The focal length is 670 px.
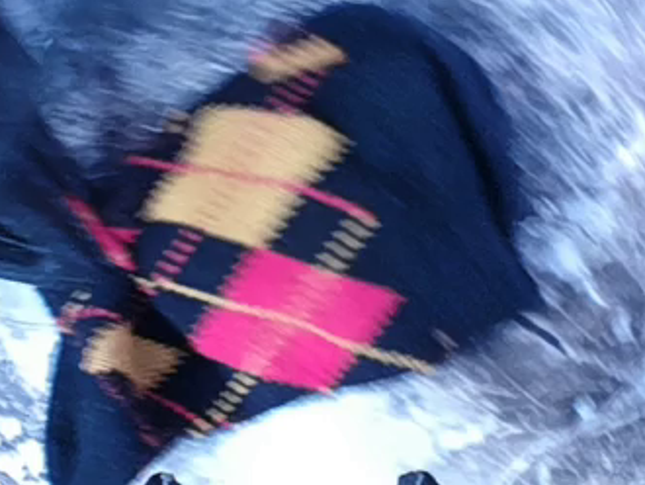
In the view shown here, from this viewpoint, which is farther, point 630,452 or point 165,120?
point 165,120

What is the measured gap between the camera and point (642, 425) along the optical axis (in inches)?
6.05

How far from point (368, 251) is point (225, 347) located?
44 millimetres

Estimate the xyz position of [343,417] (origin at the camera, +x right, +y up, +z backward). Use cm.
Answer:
(0.6, -4.5, -17.0)

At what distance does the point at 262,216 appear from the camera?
0.16 m

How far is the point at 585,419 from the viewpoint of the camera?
0.16m

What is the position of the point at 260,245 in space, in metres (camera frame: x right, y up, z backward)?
(-0.015, -0.001, -0.164)

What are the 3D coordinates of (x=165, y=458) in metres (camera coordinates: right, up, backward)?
(-0.044, -0.062, -0.181)

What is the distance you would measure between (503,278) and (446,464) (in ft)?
0.16

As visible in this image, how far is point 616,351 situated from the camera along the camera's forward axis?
155 millimetres

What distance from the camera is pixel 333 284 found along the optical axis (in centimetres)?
16.2

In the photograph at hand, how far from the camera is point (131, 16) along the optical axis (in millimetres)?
184

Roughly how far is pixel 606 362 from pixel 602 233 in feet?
0.10

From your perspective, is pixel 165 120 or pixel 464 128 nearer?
pixel 464 128

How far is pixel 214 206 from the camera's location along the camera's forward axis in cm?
16.7

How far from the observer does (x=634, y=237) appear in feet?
0.51

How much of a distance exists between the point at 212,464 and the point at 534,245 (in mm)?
104

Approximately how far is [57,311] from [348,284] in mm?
84

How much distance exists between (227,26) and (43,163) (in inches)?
2.52

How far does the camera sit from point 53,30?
190 mm

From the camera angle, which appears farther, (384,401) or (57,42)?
(57,42)
